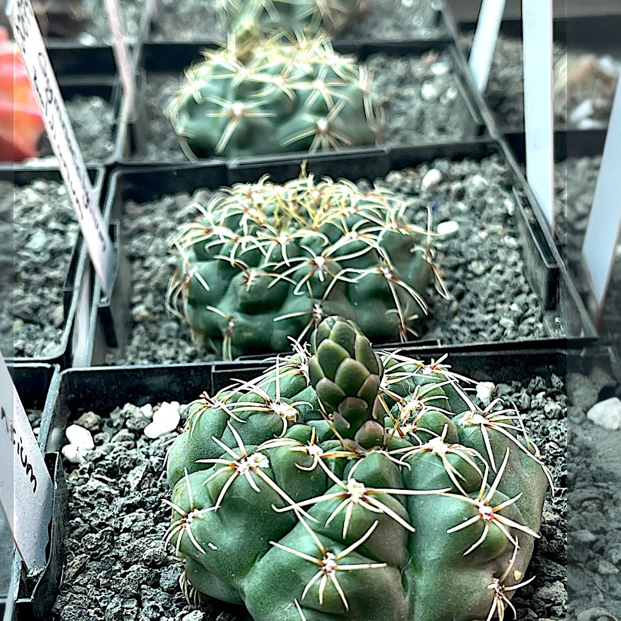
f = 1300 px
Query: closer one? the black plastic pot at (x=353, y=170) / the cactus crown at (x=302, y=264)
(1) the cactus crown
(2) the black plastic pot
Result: 1
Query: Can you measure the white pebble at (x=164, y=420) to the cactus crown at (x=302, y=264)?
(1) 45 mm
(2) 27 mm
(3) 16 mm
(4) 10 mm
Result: 2
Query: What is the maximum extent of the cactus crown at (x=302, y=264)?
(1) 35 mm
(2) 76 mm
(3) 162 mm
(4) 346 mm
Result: 1
